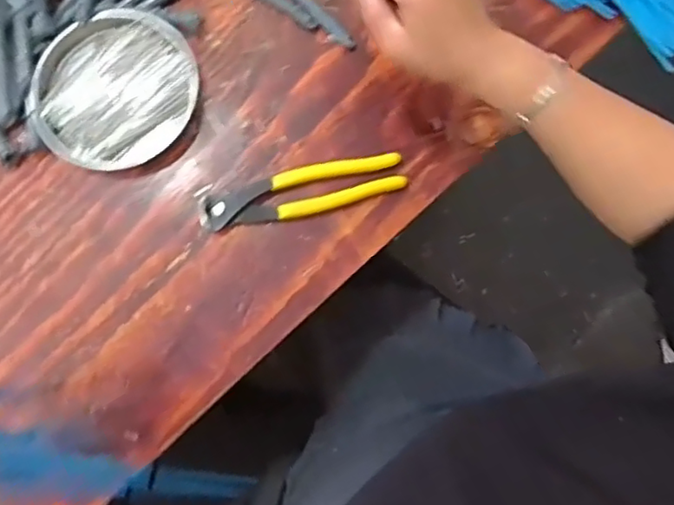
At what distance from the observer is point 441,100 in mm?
526

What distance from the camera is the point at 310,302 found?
0.507m

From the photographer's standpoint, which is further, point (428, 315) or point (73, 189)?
point (428, 315)

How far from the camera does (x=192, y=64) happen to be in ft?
1.646

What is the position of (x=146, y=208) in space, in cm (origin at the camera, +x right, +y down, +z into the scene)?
(-16.1, -3.7, 50.7)

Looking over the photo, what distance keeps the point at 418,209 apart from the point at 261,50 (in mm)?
194

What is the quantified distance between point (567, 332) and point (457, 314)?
69.7 cm

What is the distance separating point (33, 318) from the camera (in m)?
0.487

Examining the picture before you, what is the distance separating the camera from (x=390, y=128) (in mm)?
520

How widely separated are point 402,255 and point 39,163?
858 mm

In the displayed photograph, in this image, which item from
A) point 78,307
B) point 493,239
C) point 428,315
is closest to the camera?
point 78,307

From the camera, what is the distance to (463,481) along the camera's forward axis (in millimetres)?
314

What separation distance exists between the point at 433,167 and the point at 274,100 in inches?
5.82

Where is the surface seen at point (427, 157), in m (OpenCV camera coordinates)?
(0.075, -0.080, 0.512)

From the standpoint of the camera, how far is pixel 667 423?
282mm

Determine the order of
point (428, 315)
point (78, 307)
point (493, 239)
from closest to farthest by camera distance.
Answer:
point (78, 307) → point (428, 315) → point (493, 239)

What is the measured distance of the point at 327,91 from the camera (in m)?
0.517

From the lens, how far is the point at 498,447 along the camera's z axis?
1.026ft

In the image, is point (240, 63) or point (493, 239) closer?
point (240, 63)

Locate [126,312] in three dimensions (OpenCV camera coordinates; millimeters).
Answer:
(-174, 49, 503)

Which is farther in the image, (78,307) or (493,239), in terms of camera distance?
(493,239)

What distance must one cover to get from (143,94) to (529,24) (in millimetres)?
344

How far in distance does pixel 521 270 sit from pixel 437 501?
3.296ft
